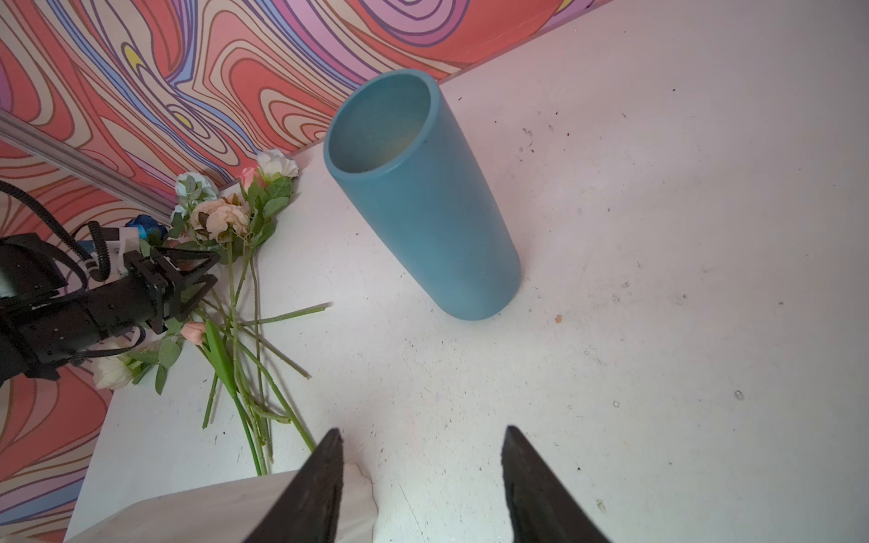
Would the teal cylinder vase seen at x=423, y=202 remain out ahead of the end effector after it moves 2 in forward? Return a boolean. true
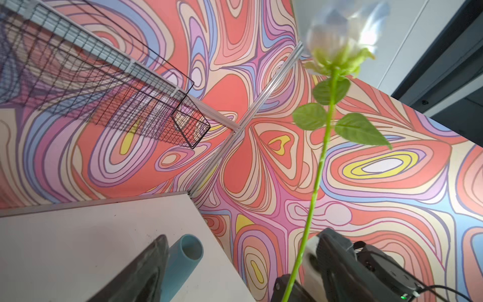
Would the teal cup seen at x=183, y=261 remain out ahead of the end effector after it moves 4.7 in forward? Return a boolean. true
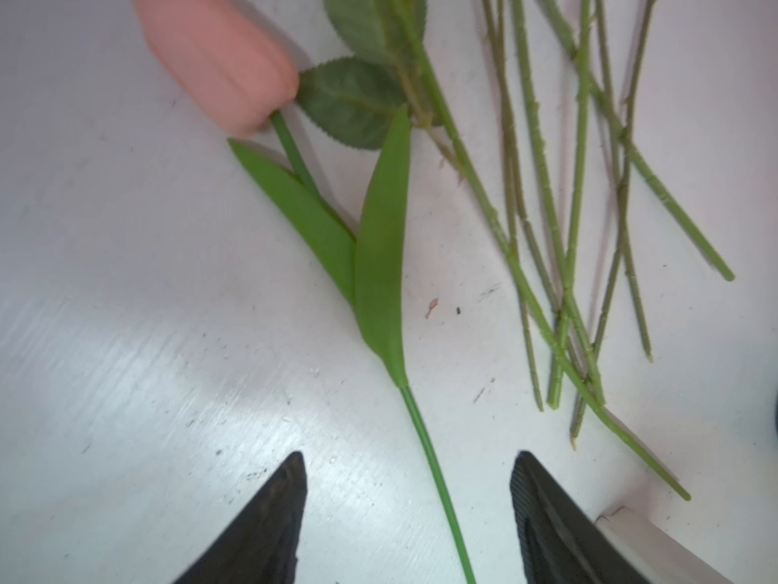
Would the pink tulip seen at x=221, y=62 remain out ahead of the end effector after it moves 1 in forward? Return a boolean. true
